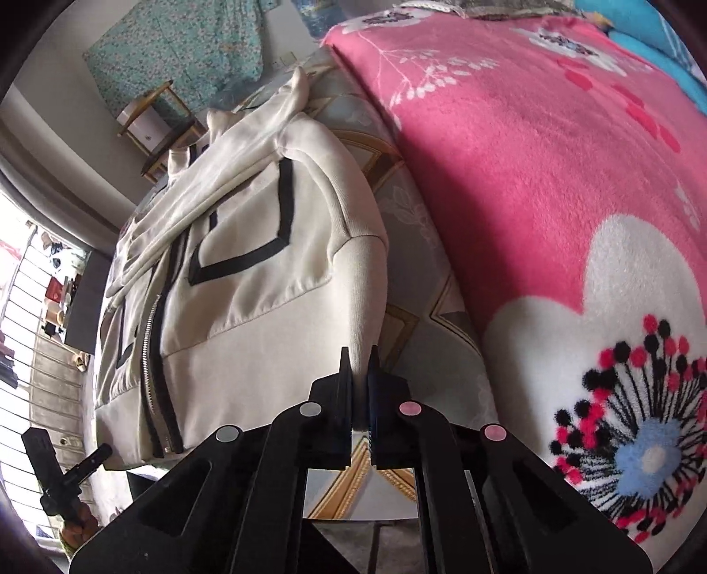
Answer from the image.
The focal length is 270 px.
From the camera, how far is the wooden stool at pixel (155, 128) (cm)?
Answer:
118.3 centimetres
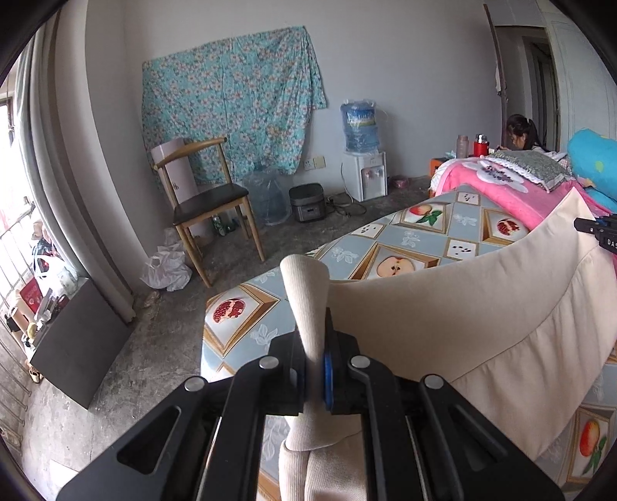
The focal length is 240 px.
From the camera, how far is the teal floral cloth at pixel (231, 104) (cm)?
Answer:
133.8 centimetres
